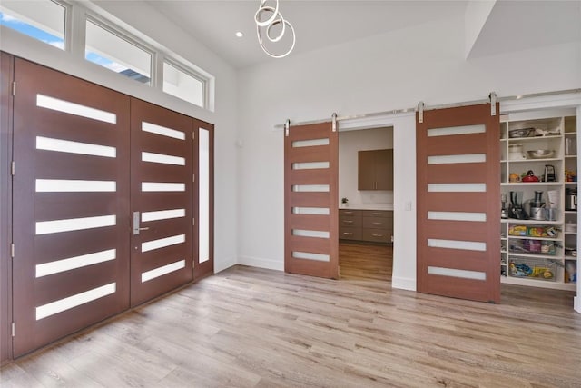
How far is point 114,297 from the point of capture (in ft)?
8.75

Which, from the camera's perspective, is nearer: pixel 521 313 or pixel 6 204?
pixel 6 204

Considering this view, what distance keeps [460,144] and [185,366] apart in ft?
12.6

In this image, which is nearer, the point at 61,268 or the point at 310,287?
the point at 61,268

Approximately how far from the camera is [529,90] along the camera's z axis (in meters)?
2.90

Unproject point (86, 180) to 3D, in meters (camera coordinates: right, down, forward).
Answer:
(-2.04, -0.14, 2.42)

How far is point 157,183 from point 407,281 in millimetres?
3679

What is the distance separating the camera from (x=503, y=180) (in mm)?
3881

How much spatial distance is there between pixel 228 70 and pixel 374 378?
15.8 feet

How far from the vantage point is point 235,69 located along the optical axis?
461 cm

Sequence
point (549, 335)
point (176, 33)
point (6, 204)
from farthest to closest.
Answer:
point (176, 33) > point (549, 335) > point (6, 204)

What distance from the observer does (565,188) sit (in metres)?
3.48

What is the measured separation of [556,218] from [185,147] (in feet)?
18.1

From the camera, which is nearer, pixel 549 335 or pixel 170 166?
pixel 549 335

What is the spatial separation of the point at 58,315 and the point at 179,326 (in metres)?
1.06

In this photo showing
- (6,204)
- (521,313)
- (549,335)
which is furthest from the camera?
(521,313)

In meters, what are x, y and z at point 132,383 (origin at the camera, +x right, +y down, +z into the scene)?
(-1.15, 1.37, 1.75)

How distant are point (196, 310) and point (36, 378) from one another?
130cm

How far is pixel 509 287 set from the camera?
11.6 feet

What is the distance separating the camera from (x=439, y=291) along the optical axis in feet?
10.6

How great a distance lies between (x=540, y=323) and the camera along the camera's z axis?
8.30ft

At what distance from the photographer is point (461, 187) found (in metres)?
3.16

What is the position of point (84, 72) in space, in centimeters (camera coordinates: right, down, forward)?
(-206, -122, 241)
